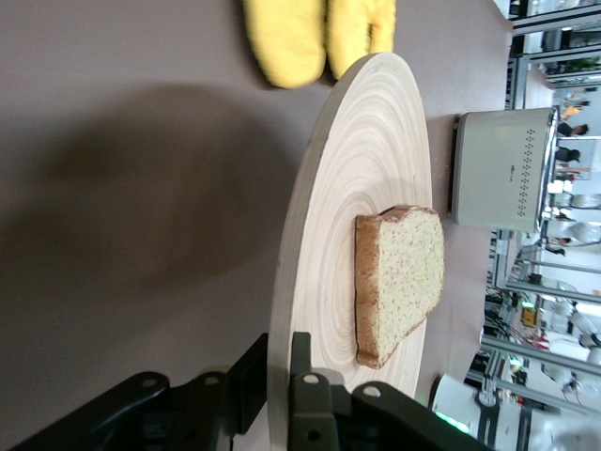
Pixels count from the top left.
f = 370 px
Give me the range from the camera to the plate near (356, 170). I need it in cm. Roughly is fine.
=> Roughly 23 cm
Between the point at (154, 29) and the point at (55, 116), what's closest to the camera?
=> The point at (55, 116)
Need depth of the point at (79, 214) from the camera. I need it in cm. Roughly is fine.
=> Roughly 19 cm
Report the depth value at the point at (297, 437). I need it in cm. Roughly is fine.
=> Roughly 8 cm
